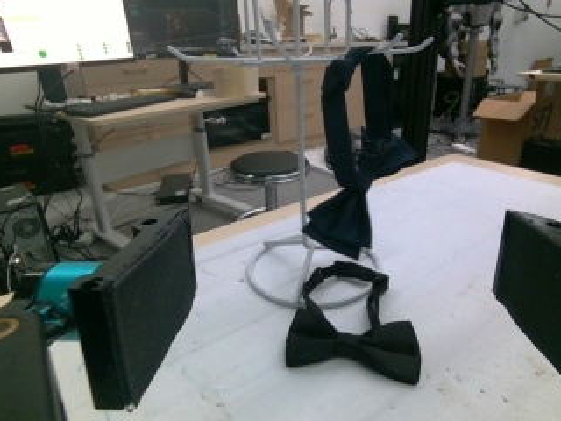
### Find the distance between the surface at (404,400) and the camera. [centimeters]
24.4 centimeters.

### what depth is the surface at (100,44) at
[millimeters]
1564 millimeters.

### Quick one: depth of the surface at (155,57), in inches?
70.0 inches.

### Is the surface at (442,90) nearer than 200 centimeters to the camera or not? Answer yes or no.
No.

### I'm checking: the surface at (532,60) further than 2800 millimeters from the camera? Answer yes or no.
Yes.

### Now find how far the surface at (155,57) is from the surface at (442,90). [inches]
109.3 inches.

